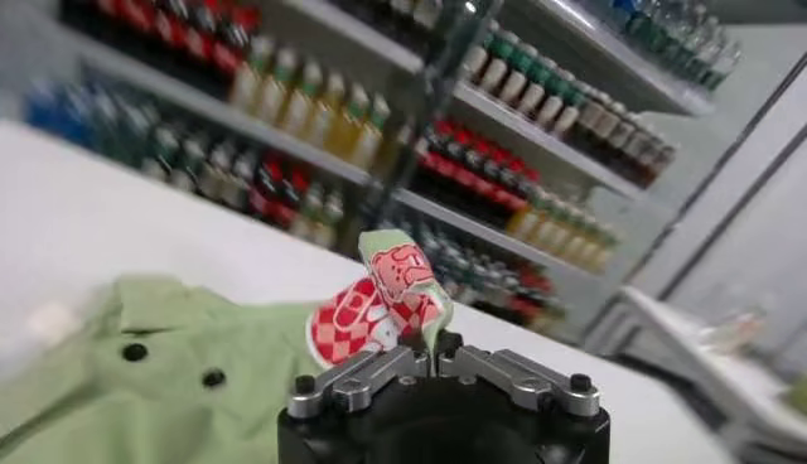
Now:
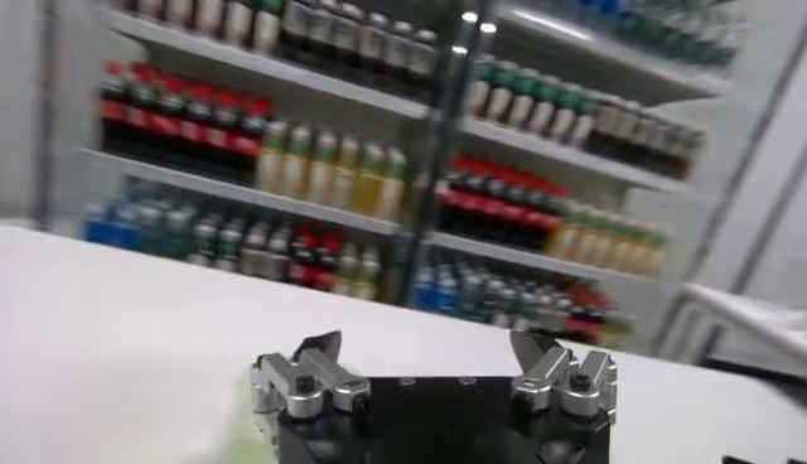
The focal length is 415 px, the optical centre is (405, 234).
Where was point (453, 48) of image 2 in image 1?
[465, 4]
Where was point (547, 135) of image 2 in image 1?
[533, 118]
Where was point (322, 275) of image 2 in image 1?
[283, 209]
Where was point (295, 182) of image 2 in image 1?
[273, 109]
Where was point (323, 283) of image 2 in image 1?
[283, 218]
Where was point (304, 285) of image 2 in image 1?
[263, 221]
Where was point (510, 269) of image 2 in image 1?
[468, 239]
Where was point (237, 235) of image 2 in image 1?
[200, 151]
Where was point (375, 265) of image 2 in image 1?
[338, 210]
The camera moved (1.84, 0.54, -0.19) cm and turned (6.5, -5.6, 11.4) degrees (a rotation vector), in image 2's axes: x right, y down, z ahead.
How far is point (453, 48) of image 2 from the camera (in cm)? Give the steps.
Match in image 1: (465, 4)
Lens distortion: small
With the camera's turn undone = (465, 4) rotated by (-6.5, 5.6, -11.4) degrees = (462, 49)
Parallax in x = 462 - 453 = 9 px, too small to triangulate
Depth ≈ 109.6 cm
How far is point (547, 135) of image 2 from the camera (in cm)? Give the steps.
Match in image 1: (533, 118)
Lens distortion: small
With the camera's turn undone = (533, 118) rotated by (-6.5, 5.6, -11.4) degrees = (553, 137)
Parallax in x = 553 - 547 = 6 px, too small to triangulate
Depth ≈ 134.0 cm
